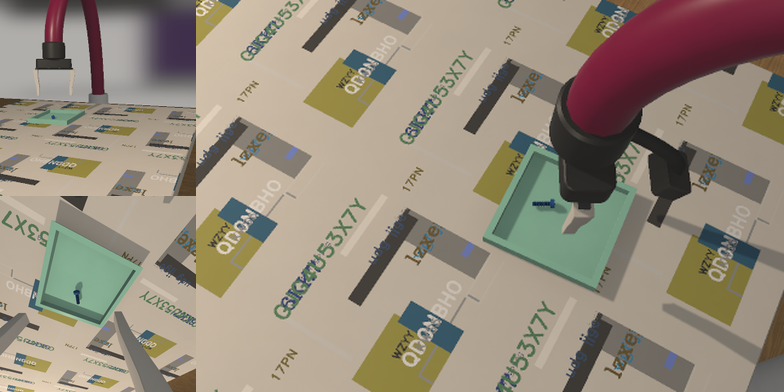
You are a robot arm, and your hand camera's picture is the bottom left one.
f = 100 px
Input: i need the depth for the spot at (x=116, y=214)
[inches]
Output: 5.1 in
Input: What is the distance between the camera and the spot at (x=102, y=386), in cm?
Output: 39.3 cm
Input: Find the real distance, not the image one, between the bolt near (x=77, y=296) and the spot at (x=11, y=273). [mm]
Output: 121 mm
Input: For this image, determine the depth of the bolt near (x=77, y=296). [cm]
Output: 17.9 cm
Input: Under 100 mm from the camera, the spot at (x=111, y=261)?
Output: no
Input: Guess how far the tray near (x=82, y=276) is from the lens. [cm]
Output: 16.8 cm
